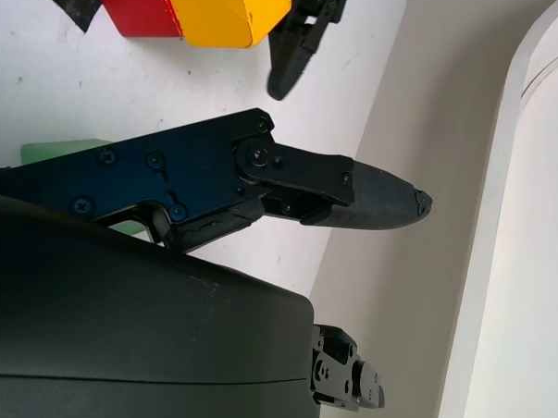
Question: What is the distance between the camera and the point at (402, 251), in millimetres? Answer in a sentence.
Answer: Measured from the camera, the point at (402, 251) is 723 millimetres away.

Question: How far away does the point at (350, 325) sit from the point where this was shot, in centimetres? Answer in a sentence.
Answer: Looking through the camera, the point at (350, 325) is about 68.8 centimetres away.

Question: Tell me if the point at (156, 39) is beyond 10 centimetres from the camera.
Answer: Yes

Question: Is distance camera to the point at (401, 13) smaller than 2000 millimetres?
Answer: Yes

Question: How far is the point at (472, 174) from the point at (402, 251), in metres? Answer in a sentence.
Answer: The distance separating the point at (472, 174) and the point at (402, 251) is roughly 0.236 metres.

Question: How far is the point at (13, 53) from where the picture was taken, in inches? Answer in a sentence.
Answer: From the lens, the point at (13, 53) is about 7.0 inches away.

